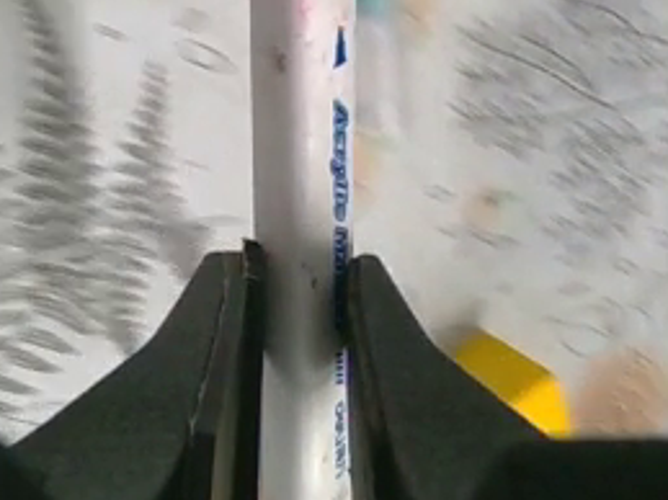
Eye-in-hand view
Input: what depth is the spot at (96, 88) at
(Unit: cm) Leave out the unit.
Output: 20.0
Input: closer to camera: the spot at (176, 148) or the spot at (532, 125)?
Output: spot at (176, 148)
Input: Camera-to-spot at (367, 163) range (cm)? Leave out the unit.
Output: 23.9
